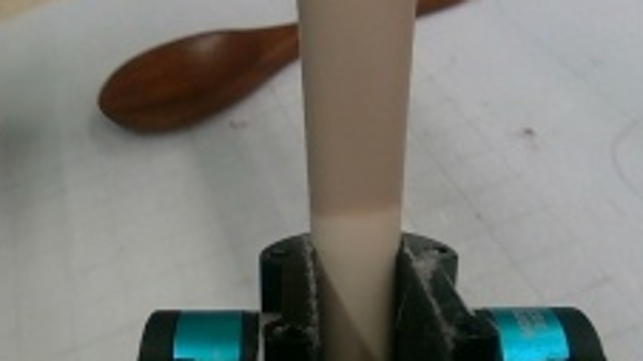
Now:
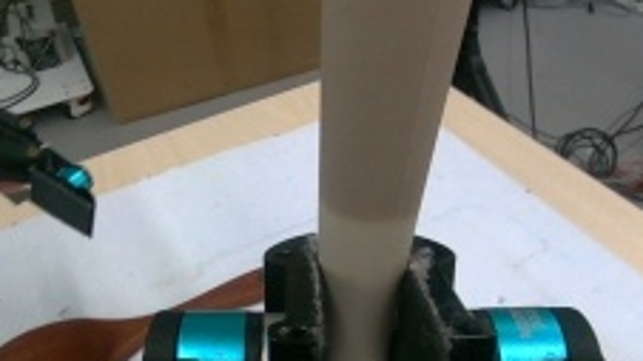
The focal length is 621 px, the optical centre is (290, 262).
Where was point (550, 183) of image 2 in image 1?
out of view
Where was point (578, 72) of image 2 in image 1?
out of view
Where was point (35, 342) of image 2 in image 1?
[166, 58]
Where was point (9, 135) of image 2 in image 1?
out of view
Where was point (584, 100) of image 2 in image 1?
out of view
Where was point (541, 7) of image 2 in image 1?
out of view
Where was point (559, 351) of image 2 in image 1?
on the gripper
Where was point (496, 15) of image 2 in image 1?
out of view
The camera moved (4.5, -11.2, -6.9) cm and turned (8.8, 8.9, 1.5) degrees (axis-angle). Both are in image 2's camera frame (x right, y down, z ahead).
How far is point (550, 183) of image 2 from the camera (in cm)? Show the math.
Match in image 1: out of view, so can't triangulate
Depth ≈ 50.7 cm
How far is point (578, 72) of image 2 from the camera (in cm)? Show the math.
Match in image 1: out of view, so can't triangulate
Depth ≈ 190.1 cm
